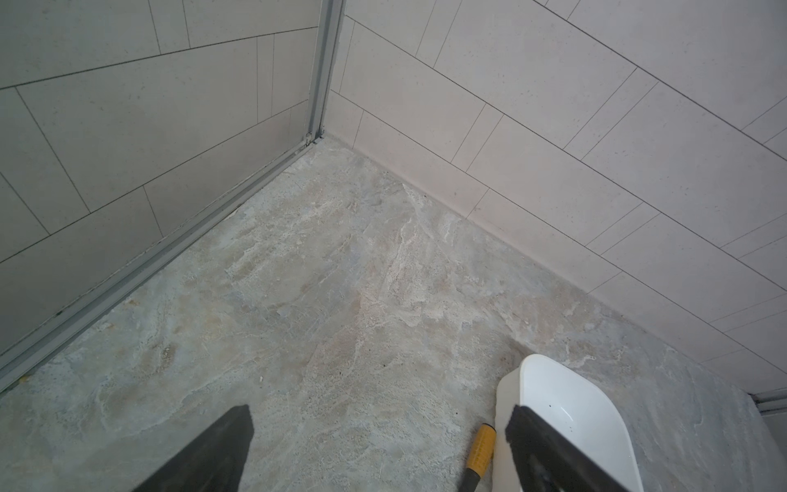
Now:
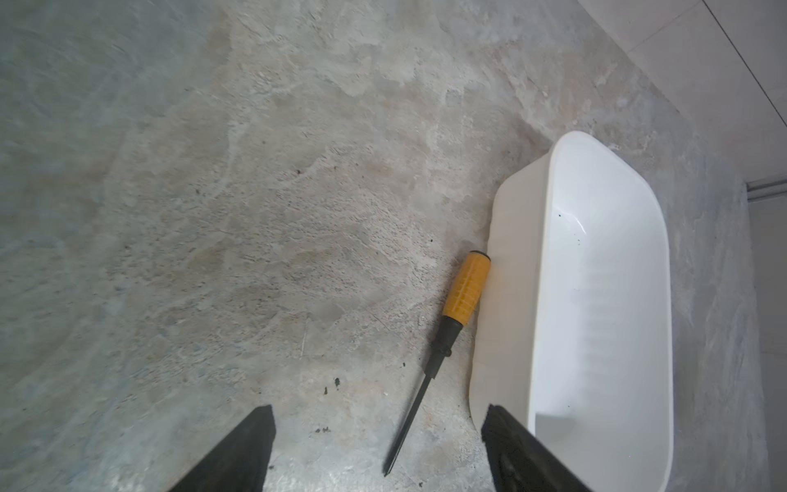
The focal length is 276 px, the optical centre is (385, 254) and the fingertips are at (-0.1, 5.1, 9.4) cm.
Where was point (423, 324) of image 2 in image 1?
[453, 473]
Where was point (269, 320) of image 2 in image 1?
[364, 450]
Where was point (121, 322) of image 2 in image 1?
[302, 436]
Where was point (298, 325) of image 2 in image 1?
[378, 456]
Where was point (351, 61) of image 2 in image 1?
[411, 310]
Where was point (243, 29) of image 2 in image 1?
[365, 299]
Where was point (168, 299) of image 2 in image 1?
[321, 427]
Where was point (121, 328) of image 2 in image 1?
[301, 439]
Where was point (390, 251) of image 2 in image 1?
[431, 417]
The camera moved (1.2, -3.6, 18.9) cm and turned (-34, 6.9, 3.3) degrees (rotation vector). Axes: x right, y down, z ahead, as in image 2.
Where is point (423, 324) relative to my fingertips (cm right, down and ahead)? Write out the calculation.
Same point in image 1: (453, 473)
Lens distortion: small, but non-square pixels can throw off triangulation
Estimated depth: about 20.6 cm
Right of the camera: about 2.9 cm
Down from the camera: about 4.9 cm
Offset = (right, down, depth) - fingertips = (2.9, 4.9, 20.6) - (-0.1, 5.1, 9.4) = (3.0, -0.2, 11.2) cm
Between the fingers? no
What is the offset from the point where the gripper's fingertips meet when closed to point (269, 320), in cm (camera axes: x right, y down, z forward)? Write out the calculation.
Same point in image 1: (364, 450)
Lens distortion: small
With the camera's turn undone = (364, 450) rotated by (34, -6.9, -3.3) degrees = (341, 263)
Disparity in x = 341 - 269 = 72 px
Pixels from centre = 341 - 385 = -44 px
Depth = (focal length * move right - pixels from centre * move ahead) / disparity = (276 * 1.2 - (-44) * 18.9) / 72 = (331.2 - (-831.6)) / 72 = 1162.8 / 72 = 16.1 cm
Right of the camera: about -6.7 cm
Down from the camera: about 3.6 cm
Offset = (right, down, depth) - fingertips = (-6.7, 3.6, 16.1) - (-0.1, 5.1, 9.4) = (-6.6, -1.5, 6.7) cm
Between the fingers? no
